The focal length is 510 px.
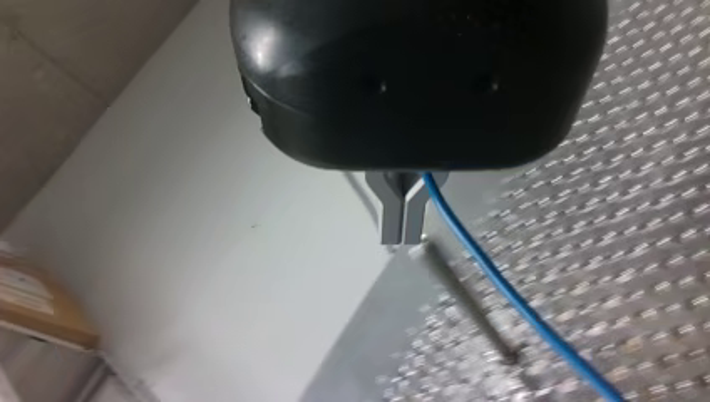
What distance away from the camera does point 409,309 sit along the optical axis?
14.72 inches

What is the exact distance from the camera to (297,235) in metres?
1.389

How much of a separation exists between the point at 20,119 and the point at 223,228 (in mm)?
1184

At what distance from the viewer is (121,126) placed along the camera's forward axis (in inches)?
84.13

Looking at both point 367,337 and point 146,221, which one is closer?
point 367,337

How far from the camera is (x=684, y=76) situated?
0.374 metres

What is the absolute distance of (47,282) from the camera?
5.545 feet

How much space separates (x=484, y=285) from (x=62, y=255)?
1892 mm

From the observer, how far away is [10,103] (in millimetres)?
2023

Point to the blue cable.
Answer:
[493, 277]

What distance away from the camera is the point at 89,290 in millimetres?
1669

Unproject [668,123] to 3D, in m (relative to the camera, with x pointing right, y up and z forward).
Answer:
(0.217, 0.066, 0.360)

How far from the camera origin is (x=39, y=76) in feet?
6.779

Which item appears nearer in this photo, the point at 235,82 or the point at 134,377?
the point at 134,377

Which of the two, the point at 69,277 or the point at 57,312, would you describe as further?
the point at 69,277

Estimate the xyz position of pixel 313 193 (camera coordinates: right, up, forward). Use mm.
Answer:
(-133, 67, 1440)

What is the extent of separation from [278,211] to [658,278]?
1.227 metres

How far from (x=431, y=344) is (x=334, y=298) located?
0.898 metres
